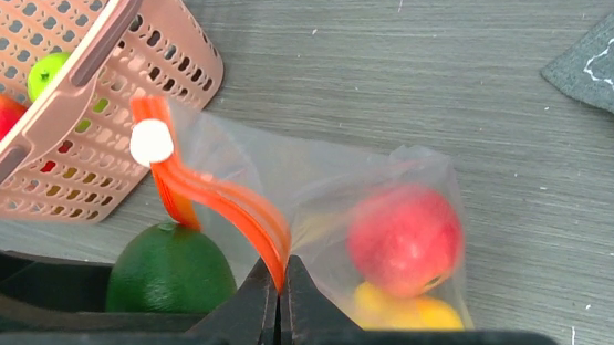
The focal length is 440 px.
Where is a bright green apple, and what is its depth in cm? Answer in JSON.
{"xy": [47, 68], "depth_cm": 42.7}
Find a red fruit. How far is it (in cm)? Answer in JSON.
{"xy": [420, 222], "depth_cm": 34.5}
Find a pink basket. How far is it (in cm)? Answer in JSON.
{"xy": [18, 1], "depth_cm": 40.5}
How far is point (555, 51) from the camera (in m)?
0.344
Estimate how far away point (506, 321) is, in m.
0.325
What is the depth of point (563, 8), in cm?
34.8
